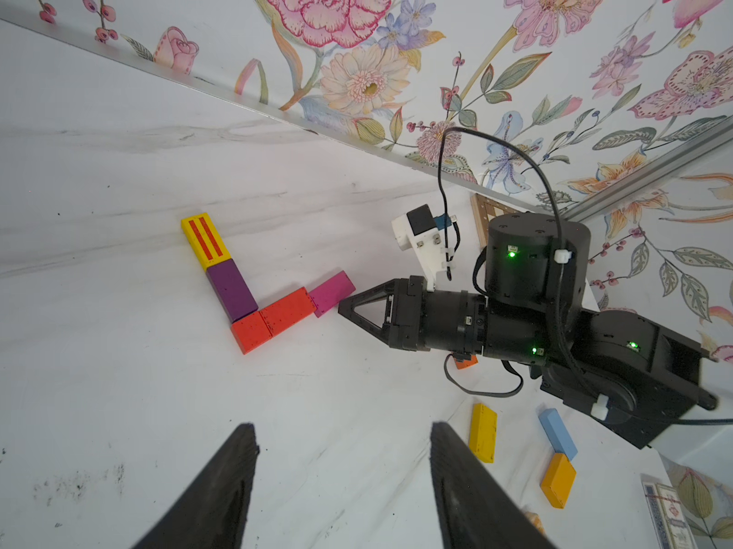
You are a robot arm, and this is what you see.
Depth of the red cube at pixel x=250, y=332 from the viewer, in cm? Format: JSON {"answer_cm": 30.3}
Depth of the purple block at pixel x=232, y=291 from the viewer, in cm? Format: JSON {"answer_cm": 31.0}
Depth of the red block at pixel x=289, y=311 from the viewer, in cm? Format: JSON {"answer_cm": 33.4}
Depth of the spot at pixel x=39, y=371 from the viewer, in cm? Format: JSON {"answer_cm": 22.4}
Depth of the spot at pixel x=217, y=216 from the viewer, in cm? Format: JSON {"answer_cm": 34.7}
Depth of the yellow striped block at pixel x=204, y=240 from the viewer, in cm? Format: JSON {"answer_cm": 31.5}
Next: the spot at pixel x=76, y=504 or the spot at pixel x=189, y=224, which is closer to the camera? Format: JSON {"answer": "spot at pixel x=76, y=504"}
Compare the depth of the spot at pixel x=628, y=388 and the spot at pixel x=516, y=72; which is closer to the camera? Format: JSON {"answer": "spot at pixel x=628, y=388"}
